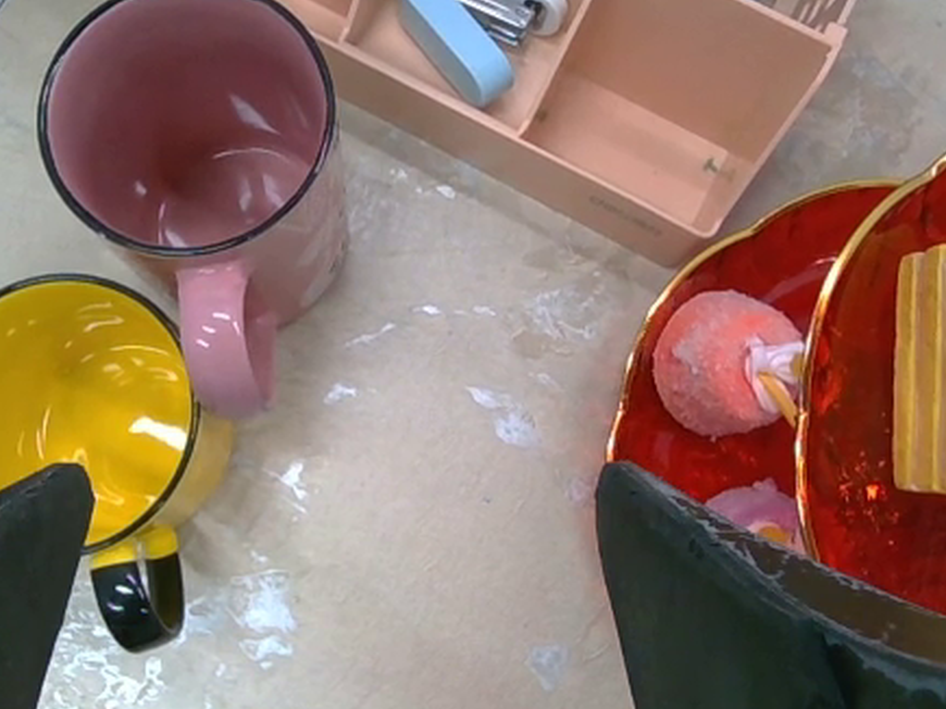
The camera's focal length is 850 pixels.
Sweeping your eyes left to right across the picture, which one do you see second, the pink mug near <185, 105> or the stapler?

the stapler

Is it false or true that the stapler lies on the side of the pink mug near <185, 105> opposite the left?

true

